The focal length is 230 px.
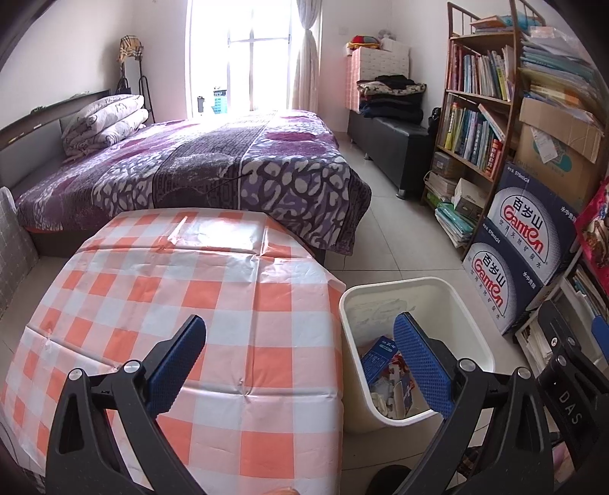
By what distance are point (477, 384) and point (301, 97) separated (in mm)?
2493

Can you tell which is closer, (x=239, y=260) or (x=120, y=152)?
(x=239, y=260)

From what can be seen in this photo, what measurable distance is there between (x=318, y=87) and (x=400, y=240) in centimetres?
190.3

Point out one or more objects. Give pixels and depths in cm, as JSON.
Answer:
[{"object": "orange checked cloth", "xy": [183, 289], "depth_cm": 34.0}, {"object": "purple cover", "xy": [212, 167], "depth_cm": 54.7}, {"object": "white trash bin", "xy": [435, 311], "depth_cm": 38.6}]

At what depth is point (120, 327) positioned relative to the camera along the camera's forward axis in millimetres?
269

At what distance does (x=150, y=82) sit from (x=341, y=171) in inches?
108.95

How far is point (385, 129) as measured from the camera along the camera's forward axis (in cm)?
124.2

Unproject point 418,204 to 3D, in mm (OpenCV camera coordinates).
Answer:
(669, -269, 1189)

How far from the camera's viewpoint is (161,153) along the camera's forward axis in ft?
2.095

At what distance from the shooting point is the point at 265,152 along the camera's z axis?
0.615 m

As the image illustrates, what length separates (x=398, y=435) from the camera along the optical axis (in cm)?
36.3

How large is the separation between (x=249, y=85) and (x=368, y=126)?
1.433m

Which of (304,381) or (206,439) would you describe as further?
(304,381)

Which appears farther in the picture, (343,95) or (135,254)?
(343,95)

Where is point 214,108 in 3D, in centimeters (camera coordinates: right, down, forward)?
(-99.8, -167.7, 223.9)

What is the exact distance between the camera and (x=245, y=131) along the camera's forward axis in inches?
33.61

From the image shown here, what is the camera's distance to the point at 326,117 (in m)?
2.175

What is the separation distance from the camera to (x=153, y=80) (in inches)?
68.00
